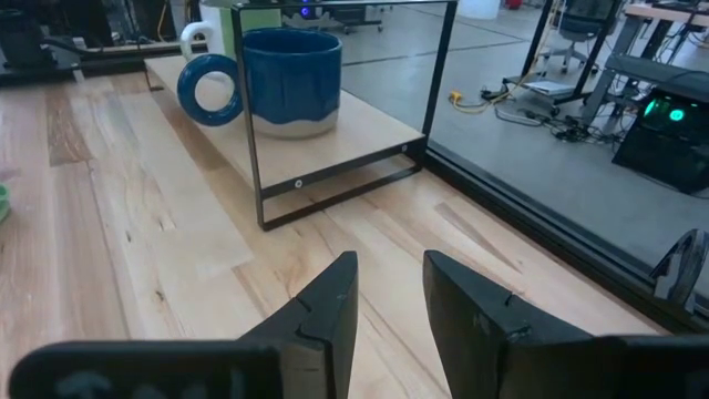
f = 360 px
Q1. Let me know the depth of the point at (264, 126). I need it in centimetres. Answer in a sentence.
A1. The camera sees the point at (264, 126) at a depth of 36.2cm.

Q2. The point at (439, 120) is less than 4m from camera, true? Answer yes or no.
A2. yes

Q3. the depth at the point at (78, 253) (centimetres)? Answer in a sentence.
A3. The point at (78, 253) appears at a camera distance of 28.6cm.

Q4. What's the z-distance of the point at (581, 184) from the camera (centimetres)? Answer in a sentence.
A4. In camera coordinates, the point at (581, 184) has a depth of 211.6cm.

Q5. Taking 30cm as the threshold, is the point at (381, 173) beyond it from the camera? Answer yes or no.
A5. yes

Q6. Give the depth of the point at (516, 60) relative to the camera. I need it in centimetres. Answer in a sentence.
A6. From the lens, the point at (516, 60) is about 383.7cm away.

